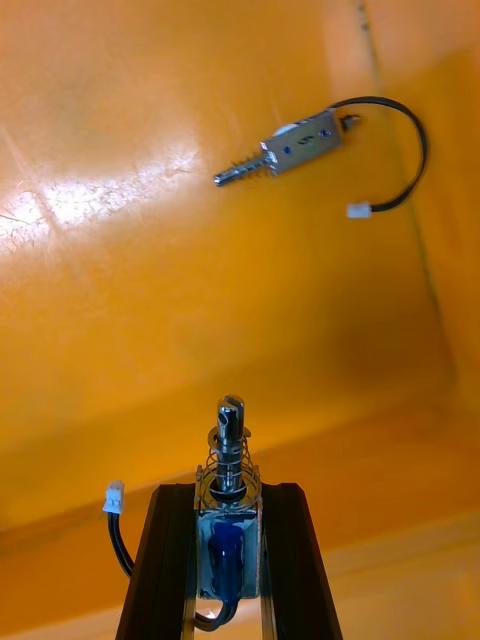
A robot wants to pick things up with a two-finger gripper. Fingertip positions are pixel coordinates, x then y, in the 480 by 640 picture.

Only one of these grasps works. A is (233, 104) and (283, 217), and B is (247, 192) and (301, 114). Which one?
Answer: A

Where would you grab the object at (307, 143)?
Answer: [[257, 109], [288, 197]]

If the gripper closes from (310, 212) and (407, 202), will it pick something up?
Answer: No

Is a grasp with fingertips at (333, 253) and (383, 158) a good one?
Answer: No

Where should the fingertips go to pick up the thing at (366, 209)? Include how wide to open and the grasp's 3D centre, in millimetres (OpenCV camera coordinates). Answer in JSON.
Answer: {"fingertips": [[336, 189], [374, 229]], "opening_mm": 25, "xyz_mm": [54, -44, 171]}

